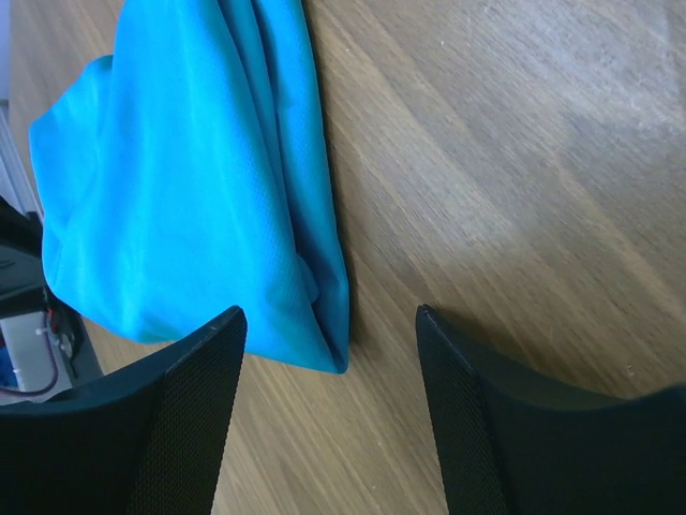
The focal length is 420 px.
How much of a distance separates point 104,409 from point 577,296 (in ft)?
0.375

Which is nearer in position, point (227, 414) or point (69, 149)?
point (227, 414)

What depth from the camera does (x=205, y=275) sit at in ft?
0.579

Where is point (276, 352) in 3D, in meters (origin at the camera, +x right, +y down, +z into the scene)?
(-0.028, 0.037, 0.169)

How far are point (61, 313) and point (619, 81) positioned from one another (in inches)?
23.06

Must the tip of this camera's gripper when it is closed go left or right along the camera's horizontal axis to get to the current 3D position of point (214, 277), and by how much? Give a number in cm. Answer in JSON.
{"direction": "left", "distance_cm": 4.8}

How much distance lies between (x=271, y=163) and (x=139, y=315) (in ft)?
0.367

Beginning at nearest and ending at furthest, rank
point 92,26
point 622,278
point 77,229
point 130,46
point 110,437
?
point 110,437
point 622,278
point 130,46
point 77,229
point 92,26

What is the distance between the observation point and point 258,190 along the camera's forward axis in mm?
155

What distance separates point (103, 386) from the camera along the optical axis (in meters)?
0.081

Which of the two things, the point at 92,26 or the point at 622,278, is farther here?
the point at 92,26

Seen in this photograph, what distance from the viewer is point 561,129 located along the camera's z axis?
112 mm

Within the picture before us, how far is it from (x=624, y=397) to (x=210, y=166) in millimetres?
157

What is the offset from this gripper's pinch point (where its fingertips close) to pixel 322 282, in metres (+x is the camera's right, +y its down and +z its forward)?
(-0.003, -0.010, 0.019)

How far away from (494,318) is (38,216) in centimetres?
59.9

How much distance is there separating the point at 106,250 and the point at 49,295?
36.3 centimetres

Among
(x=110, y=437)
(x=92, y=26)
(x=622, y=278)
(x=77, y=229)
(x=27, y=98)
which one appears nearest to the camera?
(x=110, y=437)

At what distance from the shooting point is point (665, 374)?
0.343ft

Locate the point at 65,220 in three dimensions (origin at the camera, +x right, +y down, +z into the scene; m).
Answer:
(-0.180, -0.025, 0.268)

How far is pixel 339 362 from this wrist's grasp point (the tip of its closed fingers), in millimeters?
28

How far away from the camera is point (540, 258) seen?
121 millimetres

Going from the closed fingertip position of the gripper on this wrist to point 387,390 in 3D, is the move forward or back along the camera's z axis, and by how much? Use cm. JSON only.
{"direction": "forward", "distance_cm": 2.1}

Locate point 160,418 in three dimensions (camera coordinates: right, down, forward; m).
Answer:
(-0.037, 0.031, 0.083)

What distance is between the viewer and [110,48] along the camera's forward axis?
0.300 meters

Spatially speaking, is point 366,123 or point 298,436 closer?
point 366,123

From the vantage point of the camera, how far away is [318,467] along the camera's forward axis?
0.210m

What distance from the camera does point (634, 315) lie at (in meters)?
0.107
